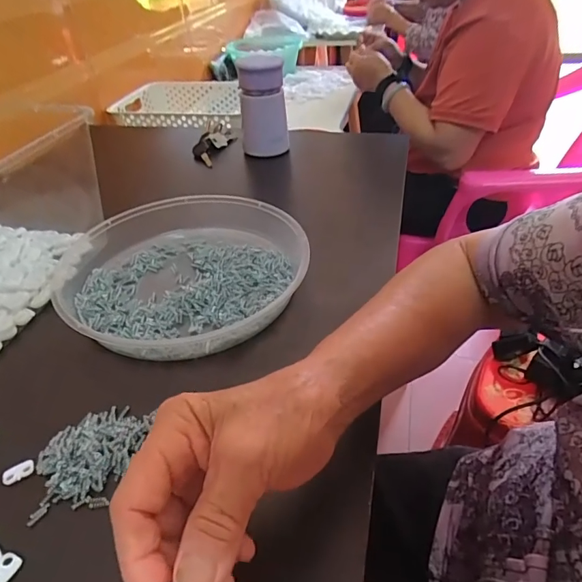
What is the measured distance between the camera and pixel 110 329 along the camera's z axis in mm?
398

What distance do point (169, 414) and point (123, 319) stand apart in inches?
9.02

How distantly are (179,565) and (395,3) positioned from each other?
2.437 m

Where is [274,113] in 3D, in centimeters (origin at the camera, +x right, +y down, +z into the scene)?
(-2.4, -26.8, 67.1)

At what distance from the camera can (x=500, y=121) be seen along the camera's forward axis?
883 millimetres

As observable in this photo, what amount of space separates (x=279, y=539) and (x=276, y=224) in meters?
0.307

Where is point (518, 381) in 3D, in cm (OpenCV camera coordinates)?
(36.4, 14.5, 71.1)

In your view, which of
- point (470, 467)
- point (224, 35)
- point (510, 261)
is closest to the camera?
point (510, 261)

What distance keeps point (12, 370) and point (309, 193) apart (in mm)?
557

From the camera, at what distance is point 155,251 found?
19.42 inches

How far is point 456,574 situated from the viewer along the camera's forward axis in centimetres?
37.3

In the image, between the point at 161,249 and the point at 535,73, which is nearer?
the point at 161,249

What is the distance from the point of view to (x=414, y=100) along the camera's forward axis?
0.971 m

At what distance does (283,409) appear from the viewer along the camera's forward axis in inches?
7.88

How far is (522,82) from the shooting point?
823mm

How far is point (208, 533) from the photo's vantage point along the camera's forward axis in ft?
0.597

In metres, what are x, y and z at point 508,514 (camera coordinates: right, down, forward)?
(0.161, 0.166, 0.331)

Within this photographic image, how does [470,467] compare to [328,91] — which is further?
[328,91]

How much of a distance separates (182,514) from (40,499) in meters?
0.132

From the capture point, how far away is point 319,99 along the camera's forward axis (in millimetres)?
1300

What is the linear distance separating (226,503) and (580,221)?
240mm

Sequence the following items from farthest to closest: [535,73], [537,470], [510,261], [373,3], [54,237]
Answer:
1. [373,3]
2. [535,73]
3. [54,237]
4. [537,470]
5. [510,261]

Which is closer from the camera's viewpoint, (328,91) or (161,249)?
(161,249)
